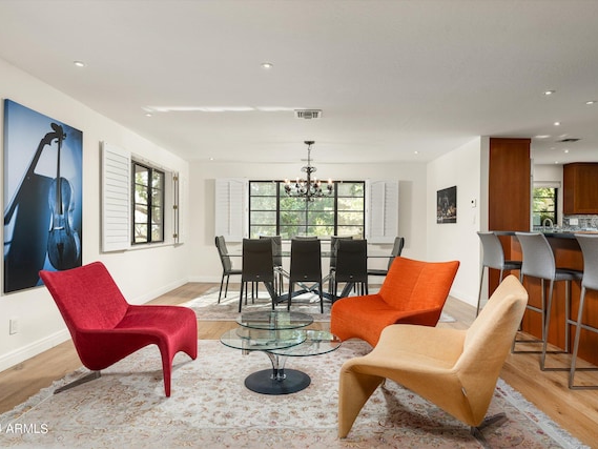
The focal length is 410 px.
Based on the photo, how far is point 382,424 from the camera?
2.26 m

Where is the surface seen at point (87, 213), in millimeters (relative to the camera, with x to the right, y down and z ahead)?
(-2224, -111, 4388)

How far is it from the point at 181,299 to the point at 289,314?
10.9 feet

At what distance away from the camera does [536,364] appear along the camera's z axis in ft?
10.6

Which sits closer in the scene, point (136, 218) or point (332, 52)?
point (332, 52)

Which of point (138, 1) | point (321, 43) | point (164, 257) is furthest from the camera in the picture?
point (164, 257)

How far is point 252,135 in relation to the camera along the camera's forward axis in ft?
18.4

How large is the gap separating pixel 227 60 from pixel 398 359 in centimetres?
243

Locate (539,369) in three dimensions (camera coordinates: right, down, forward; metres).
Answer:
(1.86, 1.12, 3.13)

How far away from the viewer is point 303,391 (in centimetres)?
270

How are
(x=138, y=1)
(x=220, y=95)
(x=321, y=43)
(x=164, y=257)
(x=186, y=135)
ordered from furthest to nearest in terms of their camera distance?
1. (x=164, y=257)
2. (x=186, y=135)
3. (x=220, y=95)
4. (x=321, y=43)
5. (x=138, y=1)

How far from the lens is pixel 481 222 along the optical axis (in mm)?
5546

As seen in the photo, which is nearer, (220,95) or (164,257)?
(220,95)

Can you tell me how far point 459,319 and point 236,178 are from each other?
16.0 ft

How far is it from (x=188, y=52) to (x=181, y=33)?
29 centimetres

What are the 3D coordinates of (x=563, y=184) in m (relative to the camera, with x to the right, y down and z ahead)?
(5.24, -0.79, 8.00)

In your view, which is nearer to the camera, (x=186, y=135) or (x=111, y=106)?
(x=111, y=106)

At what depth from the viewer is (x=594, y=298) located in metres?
3.16

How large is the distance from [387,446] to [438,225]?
5.64 m

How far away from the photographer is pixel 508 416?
236 centimetres

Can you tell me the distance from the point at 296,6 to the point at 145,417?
2494mm

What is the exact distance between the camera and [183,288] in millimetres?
7149

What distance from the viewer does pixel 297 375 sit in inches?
115
